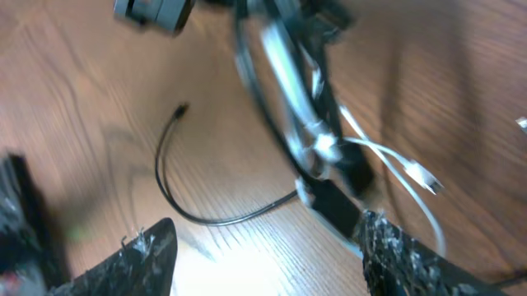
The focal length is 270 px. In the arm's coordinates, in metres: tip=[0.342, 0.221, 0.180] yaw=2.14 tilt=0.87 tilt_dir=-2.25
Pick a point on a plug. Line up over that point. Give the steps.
Plug: pixel (416, 171)
Spot straight below the gripper: (328, 251)
Error right in the image ~ 0.087 m
Error up in the image ~ 0.069 m
Image right, in the arm's axes = (cos(yaw), sin(yaw)) = (cos(2.14), sin(2.14)) = (-0.539, 0.842)
Image up, in the arm's axes = (-sin(yaw), cos(yaw)) = (-0.842, -0.539)
Move = error right * image right + error up * image up = 0.087 * (-0.539, 0.842) + 0.069 * (-0.842, -0.539) = (-0.105, 0.036) m
Target = tip + move = (0.342, 0.221) + (-0.105, 0.036) = (0.237, 0.257) m
Distance to move = sqrt((-0.105)**2 + 0.036**2) = 0.111 m
Lined up to begin with (within 0.02 m)? 0.111 >= 0.02, so no
